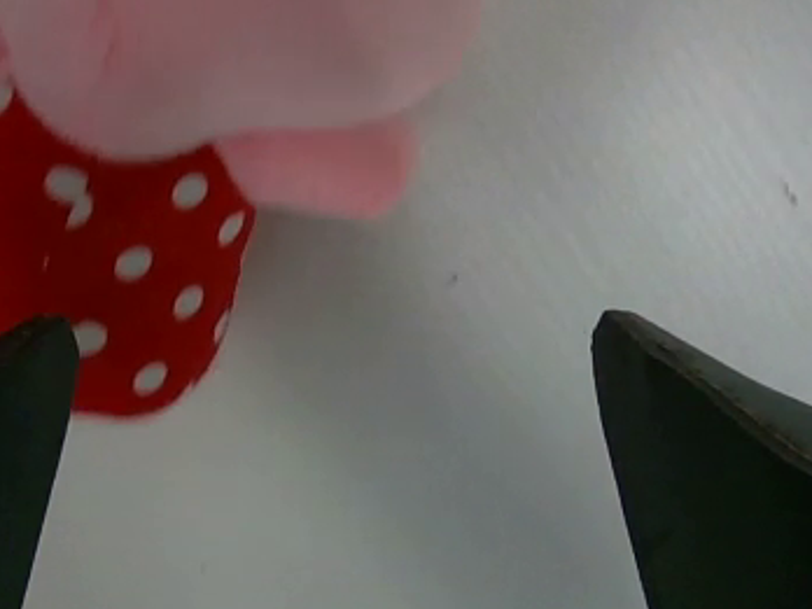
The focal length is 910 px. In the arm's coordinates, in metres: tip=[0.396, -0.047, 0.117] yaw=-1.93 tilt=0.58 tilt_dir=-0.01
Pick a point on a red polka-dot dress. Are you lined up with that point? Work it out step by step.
Red polka-dot dress: at (103, 267)
Spot straight below the gripper: (399, 206)
Gap right in the image ≈ -0.053 m
Gap up in the image ≈ -0.003 m
Image right, in the arm's axes = (cos(yaw), sin(yaw)) = (cos(-1.93), sin(-1.93)) = (-0.352, -0.936)
Image up, in the arm's axes = (-sin(yaw), cos(yaw)) = (0.936, -0.352)
Move = gap right × image right + gap up × image up = -0.053 × (-0.352, -0.936) + (-0.003) × (0.936, -0.352) = (0.016, 0.051) m
New position = tip + move = (0.396, -0.047) + (0.016, 0.051) = (0.412, 0.004) m
Distance to move = √(0.016² + 0.051²) = 0.053 m
Lined up (within 0.02 m)? 0.053 ≥ 0.02, so no
